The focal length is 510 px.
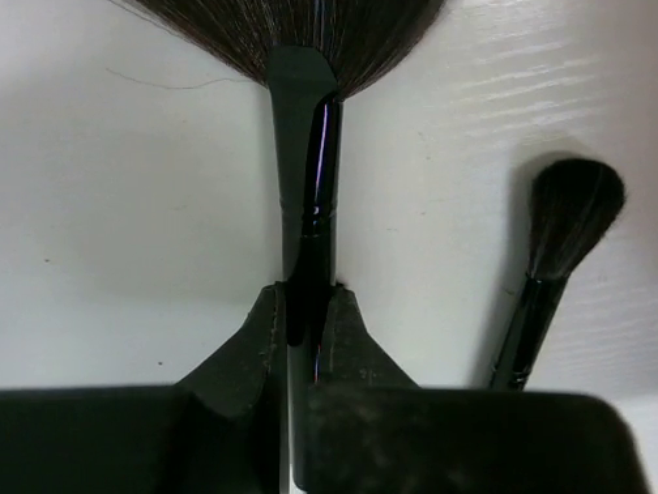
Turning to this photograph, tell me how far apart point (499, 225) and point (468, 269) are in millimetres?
16

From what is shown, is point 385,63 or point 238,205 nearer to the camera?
point 385,63

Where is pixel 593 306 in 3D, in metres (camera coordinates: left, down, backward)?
(-0.078, 0.017, -0.149)

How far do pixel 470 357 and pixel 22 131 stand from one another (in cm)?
14.3

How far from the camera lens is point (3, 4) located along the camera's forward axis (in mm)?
118

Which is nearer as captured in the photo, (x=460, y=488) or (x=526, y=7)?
(x=460, y=488)

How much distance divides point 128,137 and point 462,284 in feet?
0.328

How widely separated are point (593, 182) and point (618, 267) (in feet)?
0.106

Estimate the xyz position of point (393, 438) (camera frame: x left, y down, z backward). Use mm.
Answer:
(-4, 12, -33)

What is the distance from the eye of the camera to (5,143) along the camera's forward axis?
13.5 cm

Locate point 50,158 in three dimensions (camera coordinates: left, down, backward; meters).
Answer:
(0.074, -0.024, -0.136)

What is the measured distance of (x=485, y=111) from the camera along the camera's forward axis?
0.123m

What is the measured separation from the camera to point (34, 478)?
31 mm

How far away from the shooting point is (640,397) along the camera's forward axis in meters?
0.165

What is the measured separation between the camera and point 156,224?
0.144 meters

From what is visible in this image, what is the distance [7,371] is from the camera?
0.577ft

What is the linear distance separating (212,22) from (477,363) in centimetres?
12.4

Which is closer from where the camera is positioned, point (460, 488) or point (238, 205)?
point (460, 488)

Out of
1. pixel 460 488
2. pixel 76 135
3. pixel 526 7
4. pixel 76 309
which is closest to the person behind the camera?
pixel 460 488

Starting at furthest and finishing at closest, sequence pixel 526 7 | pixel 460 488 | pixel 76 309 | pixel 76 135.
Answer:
1. pixel 76 309
2. pixel 76 135
3. pixel 526 7
4. pixel 460 488

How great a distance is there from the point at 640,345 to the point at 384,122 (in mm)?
106

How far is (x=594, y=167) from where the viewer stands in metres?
0.123

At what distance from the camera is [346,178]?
0.440 ft
